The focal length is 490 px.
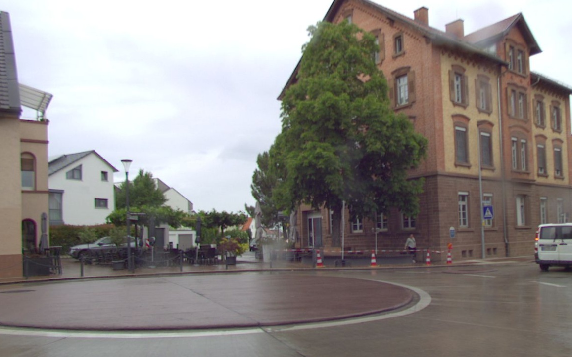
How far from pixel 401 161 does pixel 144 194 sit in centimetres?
3978

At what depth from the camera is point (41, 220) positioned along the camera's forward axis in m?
23.2

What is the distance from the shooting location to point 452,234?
2747 centimetres

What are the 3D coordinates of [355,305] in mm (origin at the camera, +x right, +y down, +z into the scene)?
(1447, 2537, 9912)

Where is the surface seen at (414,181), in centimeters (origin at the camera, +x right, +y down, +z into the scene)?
(755, 18, 2830)

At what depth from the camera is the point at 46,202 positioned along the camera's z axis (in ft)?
83.4

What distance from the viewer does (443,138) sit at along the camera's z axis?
91.2 feet

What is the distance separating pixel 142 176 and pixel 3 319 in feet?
182

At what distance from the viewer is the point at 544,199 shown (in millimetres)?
35063

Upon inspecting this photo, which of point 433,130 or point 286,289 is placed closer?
point 286,289

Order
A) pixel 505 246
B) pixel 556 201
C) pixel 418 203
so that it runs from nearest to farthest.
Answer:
pixel 418 203 < pixel 505 246 < pixel 556 201

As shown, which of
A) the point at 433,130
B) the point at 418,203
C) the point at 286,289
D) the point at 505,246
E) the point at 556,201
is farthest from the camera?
the point at 556,201

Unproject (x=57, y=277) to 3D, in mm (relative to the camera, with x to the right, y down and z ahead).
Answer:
(-9509, 4049, 21155)

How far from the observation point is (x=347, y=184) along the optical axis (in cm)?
2499

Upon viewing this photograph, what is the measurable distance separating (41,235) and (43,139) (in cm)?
519

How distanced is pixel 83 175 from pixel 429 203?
3294 centimetres

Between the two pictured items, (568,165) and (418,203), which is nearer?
(418,203)

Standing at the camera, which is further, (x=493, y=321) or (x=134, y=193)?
(x=134, y=193)

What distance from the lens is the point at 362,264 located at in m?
24.2

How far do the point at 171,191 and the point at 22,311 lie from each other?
6037cm

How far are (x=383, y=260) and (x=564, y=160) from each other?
2250 cm

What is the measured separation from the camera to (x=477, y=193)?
29153 millimetres

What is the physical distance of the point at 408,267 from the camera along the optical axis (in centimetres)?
2473
